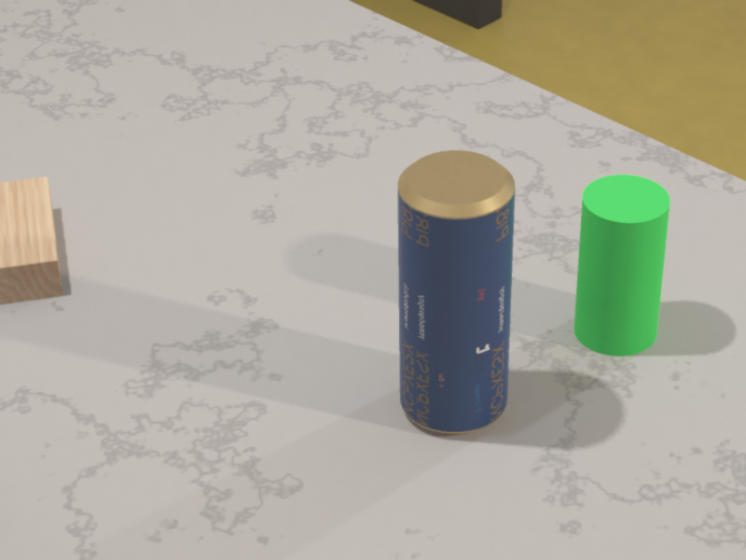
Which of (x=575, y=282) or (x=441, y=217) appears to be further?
(x=575, y=282)

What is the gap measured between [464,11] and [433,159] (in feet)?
6.885

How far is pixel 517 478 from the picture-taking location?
0.820m

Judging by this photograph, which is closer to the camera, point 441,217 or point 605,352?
point 441,217

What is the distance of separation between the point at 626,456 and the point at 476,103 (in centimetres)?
33.6

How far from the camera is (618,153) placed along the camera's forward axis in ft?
3.437

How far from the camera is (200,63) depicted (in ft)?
3.757

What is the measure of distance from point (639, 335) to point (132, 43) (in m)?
0.451

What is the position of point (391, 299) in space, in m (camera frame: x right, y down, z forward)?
(0.010, 0.010, 0.934)

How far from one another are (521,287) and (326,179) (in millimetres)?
153

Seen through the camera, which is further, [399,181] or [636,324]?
[636,324]

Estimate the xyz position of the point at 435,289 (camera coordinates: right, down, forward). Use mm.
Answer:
(29, 4, 791)

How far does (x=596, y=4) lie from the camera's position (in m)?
2.921

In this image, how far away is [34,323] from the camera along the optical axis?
92.3 centimetres

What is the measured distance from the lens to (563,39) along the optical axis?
9.266ft

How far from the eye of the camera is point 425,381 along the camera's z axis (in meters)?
0.826

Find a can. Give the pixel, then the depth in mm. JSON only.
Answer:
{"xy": [455, 289], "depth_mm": 789}

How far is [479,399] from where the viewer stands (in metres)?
0.830
